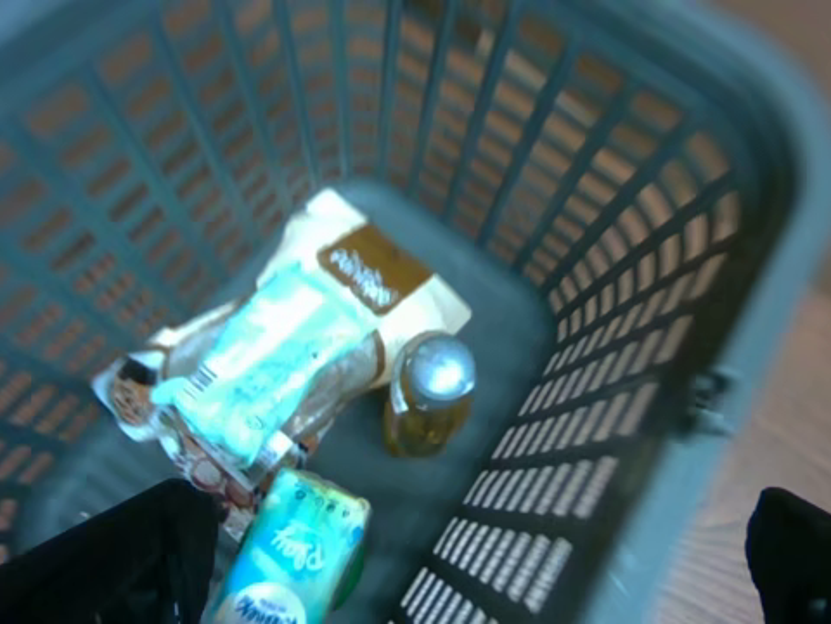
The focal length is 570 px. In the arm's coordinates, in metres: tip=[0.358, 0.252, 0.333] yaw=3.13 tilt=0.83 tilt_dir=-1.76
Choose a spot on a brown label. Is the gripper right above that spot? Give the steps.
Brown label: pixel (364, 260)
Going straight down, the gripper lands at: (384, 521)
Error right in the picture ≈ -0.028 m
Error up in the picture ≈ 0.183 m
Picture right, in the arm's axes = (cos(yaw), sin(yaw)) = (cos(3.13), sin(3.13)) = (-1.000, 0.012)
Picture up, in the arm's axes = (-sin(yaw), cos(yaw)) = (-0.012, -1.000)
Move = error right × picture right + error up × picture up = -0.028 × (-1.000, 0.012) + 0.183 × (-0.012, -1.000) = (0.026, -0.183) m
New position = tip + move = (0.358, 0.252) + (0.026, -0.183) = (0.384, 0.069) m
Distance to move = √(0.026² + (-0.183)²) = 0.185 m
Lined up (within 0.02 m)? 0.185 ≥ 0.02, so no
